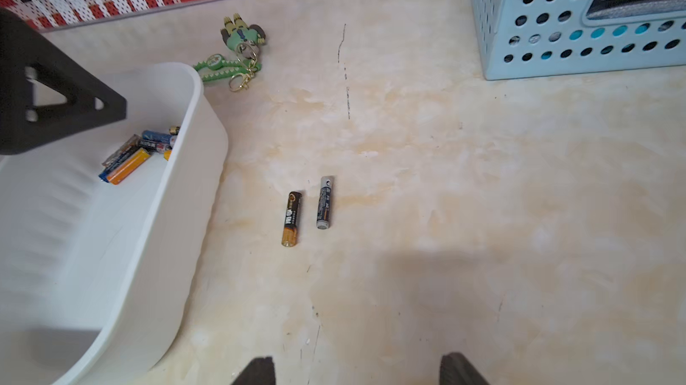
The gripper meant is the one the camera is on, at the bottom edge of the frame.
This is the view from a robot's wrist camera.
Operator: In gripper-forward terms, how far away is the slim grey-and-black battery at column 323, row 208 from the tips? I need it in cm. Digits only.
Robot: 14.6
Operator: Is the tool tip left of the slim grey-and-black battery at column 323, row 208? Answer yes or no.
Robot: No
